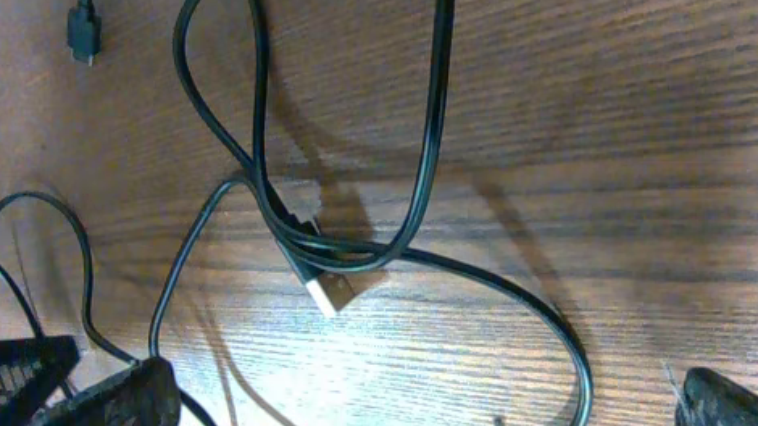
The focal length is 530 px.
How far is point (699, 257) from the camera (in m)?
0.111
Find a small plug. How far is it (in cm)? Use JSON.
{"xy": [84, 21], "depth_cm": 20.0}
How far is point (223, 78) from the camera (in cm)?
17.6
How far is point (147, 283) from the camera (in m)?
0.231
